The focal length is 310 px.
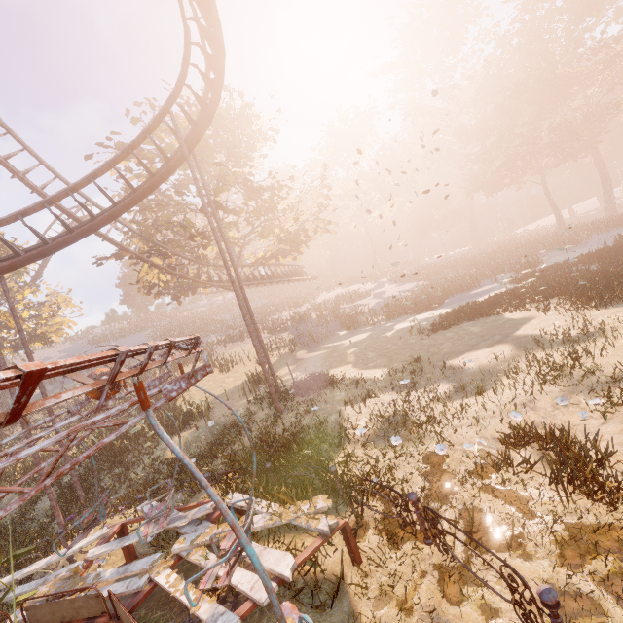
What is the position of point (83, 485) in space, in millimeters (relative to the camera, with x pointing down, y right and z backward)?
(6811, -8948, -12211)

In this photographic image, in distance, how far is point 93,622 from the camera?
15.0 ft

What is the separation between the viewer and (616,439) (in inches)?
220

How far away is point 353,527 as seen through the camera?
5.59 m

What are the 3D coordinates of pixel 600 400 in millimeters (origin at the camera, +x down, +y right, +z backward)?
(1802, 5838, -6301)

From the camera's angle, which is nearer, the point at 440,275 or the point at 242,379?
the point at 242,379

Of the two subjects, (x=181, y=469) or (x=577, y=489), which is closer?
(x=577, y=489)

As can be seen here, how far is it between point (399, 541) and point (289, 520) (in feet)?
5.90

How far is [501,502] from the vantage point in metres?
4.97

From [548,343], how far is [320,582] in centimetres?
953

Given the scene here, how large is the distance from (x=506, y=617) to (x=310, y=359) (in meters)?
18.2

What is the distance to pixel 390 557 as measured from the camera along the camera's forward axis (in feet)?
15.2

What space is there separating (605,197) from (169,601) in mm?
64531

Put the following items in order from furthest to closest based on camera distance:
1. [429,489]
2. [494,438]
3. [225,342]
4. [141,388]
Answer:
[225,342] > [494,438] > [429,489] > [141,388]

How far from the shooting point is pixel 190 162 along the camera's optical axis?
11352 millimetres

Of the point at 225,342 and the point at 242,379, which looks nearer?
the point at 242,379

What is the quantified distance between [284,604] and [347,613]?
3.10 feet

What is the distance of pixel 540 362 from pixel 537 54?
5603cm

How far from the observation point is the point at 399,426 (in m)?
8.30

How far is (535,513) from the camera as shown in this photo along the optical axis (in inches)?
180

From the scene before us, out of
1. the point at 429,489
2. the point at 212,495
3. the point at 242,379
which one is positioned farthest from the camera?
the point at 242,379

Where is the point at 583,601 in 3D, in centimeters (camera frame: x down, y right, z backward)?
(311, 292, -334)

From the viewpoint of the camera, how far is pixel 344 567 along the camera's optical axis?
4863 mm
